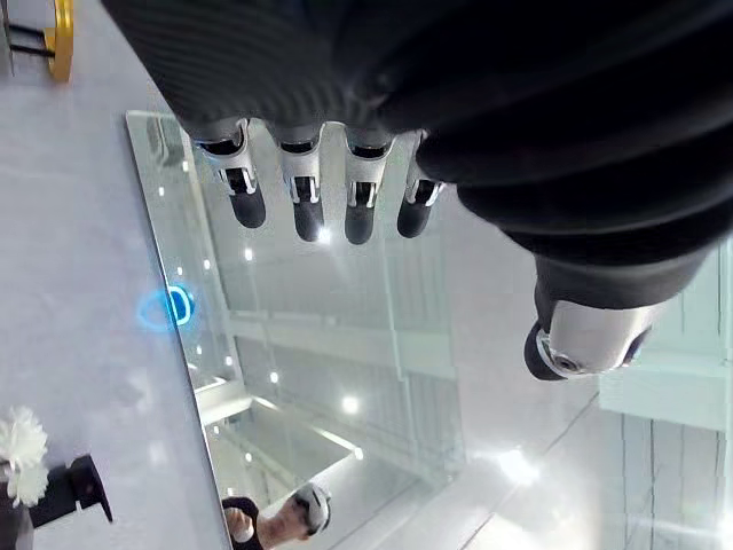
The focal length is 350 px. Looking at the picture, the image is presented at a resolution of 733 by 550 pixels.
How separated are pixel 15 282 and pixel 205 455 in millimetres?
275

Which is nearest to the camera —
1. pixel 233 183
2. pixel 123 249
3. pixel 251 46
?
pixel 251 46

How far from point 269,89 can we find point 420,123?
0.03 metres

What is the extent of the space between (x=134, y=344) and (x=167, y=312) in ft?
0.16

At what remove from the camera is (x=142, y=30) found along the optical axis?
2.17 inches

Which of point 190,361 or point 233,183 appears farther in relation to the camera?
point 190,361

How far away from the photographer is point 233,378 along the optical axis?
46.7 cm

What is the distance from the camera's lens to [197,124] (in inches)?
3.24

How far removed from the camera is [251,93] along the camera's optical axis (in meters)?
0.07

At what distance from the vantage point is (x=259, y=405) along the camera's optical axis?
1.616ft

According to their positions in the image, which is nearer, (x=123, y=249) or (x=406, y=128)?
(x=406, y=128)

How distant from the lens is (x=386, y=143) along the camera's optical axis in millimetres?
128

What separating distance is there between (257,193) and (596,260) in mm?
137

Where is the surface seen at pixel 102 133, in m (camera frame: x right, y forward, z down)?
(-0.309, 0.389, -0.171)

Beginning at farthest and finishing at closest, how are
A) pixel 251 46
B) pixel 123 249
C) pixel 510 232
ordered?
pixel 123 249, pixel 510 232, pixel 251 46

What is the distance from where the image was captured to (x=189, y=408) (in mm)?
425

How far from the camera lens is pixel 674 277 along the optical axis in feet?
0.21

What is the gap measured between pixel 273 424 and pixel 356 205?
1.424ft

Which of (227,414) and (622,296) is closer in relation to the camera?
(622,296)

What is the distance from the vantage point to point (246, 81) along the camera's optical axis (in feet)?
0.21

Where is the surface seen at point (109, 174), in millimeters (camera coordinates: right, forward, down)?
(-301, 390, -125)

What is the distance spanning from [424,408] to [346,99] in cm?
88.0

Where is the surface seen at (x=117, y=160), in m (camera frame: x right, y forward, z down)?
(-0.297, 0.397, -0.143)
